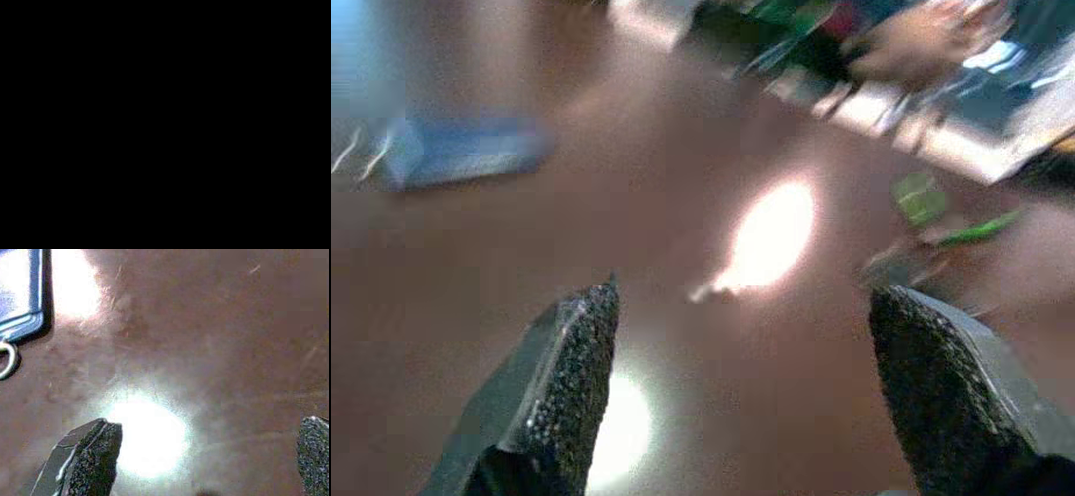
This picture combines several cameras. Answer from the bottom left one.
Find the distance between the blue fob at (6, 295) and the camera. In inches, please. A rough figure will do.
about 9 inches
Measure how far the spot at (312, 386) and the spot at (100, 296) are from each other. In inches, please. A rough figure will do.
about 6 inches
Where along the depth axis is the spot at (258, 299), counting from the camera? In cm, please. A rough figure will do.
about 19 centimetres
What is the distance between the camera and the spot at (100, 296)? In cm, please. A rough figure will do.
about 23 centimetres
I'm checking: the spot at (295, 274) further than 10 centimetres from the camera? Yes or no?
yes
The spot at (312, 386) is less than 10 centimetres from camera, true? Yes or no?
no
